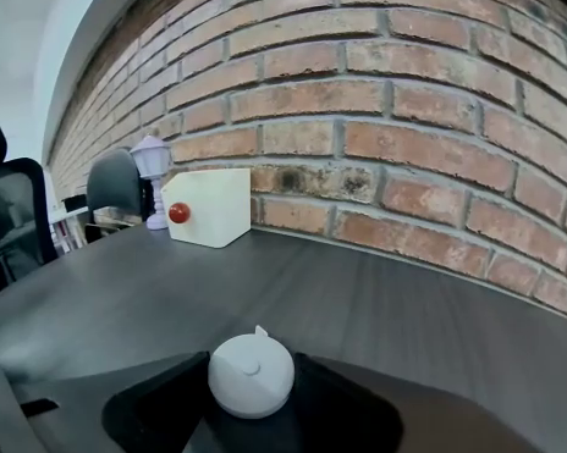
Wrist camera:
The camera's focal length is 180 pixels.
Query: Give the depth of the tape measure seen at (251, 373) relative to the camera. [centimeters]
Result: It's 7.7 centimetres away.
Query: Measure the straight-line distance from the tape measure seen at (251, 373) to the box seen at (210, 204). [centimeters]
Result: The distance is about 20.6 centimetres.
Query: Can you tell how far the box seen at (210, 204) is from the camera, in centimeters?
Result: 23.3 centimetres, roughly.
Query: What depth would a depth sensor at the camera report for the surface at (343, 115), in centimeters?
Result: Roughly 23.5 centimetres from the viewpoint.
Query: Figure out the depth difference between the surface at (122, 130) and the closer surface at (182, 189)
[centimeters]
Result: by 18.2 centimetres
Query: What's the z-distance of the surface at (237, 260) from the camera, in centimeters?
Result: It's roughly 22.5 centimetres from the lens.
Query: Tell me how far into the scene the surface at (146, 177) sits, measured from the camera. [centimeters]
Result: 30.4 centimetres or so.
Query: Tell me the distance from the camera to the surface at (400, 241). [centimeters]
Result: Approximately 24.8 centimetres.
